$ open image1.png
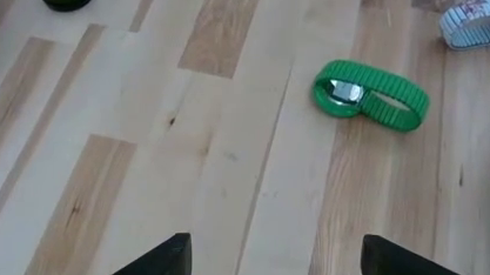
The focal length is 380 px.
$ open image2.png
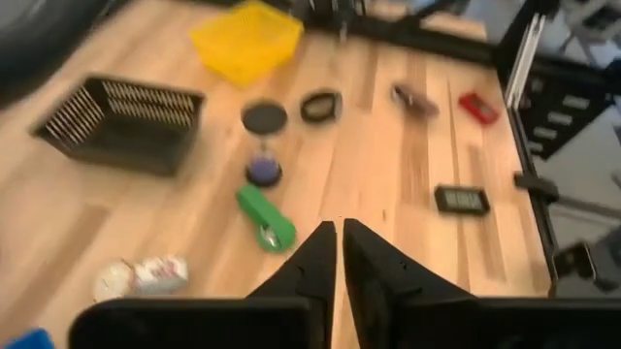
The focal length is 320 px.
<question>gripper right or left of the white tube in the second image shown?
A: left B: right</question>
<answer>B: right</answer>
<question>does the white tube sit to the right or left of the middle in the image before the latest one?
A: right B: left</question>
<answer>A: right</answer>
